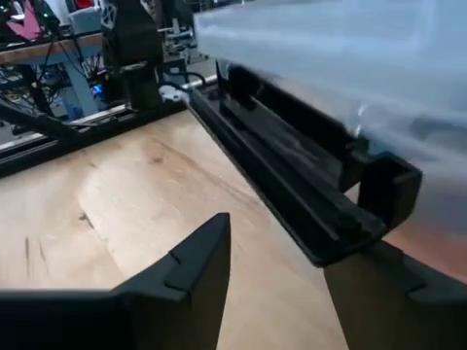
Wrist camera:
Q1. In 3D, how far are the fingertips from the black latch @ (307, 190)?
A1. 2.7 cm.

